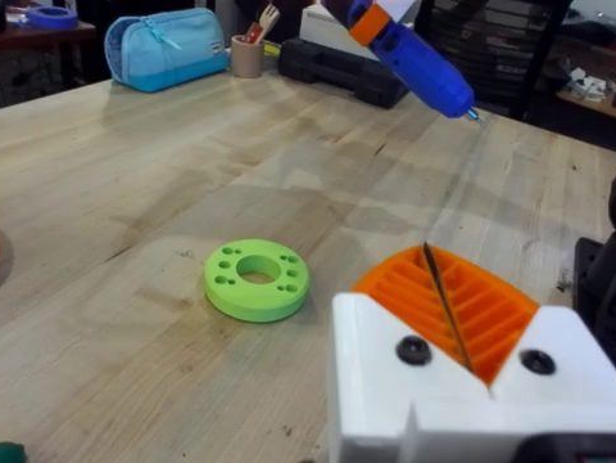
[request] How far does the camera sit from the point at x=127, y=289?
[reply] 38.4 centimetres
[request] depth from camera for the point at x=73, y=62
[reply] 240.8 centimetres
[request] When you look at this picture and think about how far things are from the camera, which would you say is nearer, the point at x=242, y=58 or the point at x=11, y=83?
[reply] the point at x=242, y=58
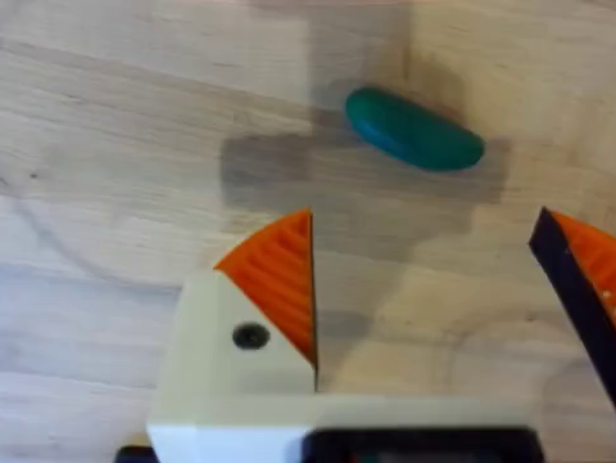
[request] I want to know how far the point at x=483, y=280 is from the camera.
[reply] 33.9 centimetres
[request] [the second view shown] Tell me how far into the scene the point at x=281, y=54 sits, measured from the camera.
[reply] 28.3 centimetres
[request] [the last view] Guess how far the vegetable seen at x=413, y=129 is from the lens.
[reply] 28.2 centimetres
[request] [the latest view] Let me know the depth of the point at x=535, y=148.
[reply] 31.4 centimetres
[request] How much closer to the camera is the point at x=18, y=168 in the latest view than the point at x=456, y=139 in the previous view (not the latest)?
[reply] 48.0 centimetres
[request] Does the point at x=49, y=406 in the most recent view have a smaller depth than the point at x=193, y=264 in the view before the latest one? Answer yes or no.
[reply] yes
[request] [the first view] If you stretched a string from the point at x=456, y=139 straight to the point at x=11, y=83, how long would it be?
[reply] 254.3 centimetres
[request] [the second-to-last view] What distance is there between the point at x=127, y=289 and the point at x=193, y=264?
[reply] 6.1 centimetres
